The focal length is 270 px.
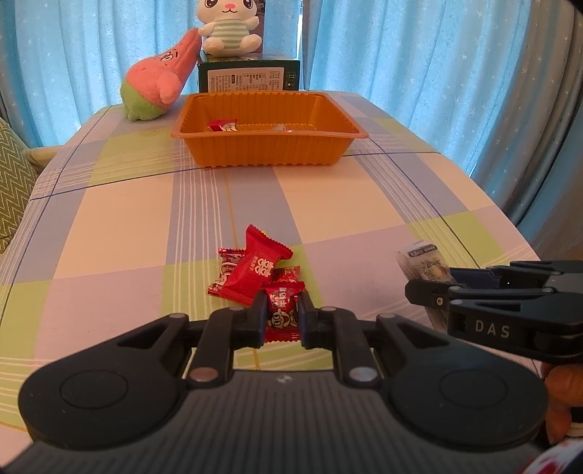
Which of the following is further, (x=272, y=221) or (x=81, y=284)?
(x=272, y=221)

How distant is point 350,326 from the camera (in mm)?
88

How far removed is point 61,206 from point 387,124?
2.198 ft

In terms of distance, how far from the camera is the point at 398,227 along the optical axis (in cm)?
32.4

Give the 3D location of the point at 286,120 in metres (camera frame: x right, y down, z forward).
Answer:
(0.004, -0.216, 0.504)

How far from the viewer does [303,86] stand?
29.71 inches

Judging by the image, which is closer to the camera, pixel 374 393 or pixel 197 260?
pixel 374 393

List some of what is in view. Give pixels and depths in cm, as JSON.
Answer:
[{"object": "dark green printed box", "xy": [249, 76], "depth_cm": 46.4}, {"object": "ribbed orange plastic tray", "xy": [269, 152], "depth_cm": 36.6}, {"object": "striped shirt", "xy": [229, 29], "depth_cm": 40.7}, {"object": "worktop", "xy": [328, 207], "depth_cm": 34.0}, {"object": "small red foil-wrapped candy", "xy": [284, 314], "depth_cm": 13.8}]

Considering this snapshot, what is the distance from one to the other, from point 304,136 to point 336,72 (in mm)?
604

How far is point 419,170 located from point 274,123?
0.286 m

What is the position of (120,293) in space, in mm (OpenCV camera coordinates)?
(-159, 61, 226)

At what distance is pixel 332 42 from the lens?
707mm

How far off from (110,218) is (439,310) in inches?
14.24

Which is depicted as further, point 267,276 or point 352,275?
point 352,275

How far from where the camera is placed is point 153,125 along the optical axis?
0.489 m

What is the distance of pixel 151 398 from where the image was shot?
4.7 centimetres

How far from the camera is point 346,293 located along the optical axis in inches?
9.89

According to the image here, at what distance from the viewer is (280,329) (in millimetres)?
136
